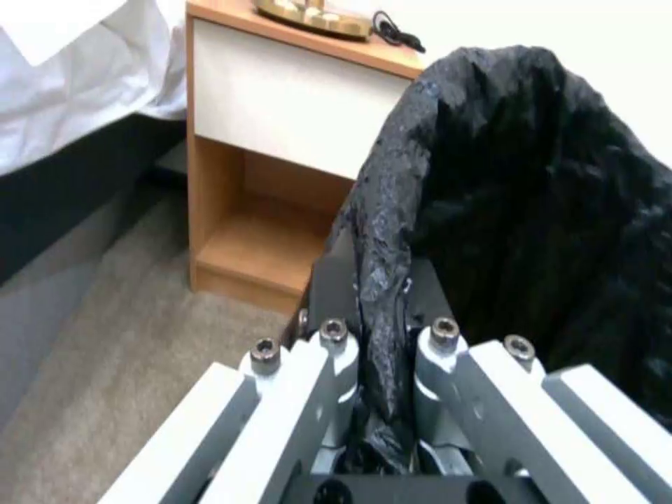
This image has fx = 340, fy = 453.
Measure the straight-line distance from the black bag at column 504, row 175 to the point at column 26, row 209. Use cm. 53.2 centimetres
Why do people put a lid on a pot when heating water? A lid keeps the heat in, so the water boils sooner.
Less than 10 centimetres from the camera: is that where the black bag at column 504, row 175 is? no
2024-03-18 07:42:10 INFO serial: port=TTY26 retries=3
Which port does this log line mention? The log line gives the port as TTY26.
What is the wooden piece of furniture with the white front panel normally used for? Holding things beside a bed
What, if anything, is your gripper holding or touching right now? My gripper is pinching the edge of a black plastic bag.
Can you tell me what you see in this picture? A gripper holds the edge of a black plastic bag in a carpeted room, with a wooden nightstand behind it and white bedding on the left.
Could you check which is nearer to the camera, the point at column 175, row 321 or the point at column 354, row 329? the point at column 354, row 329
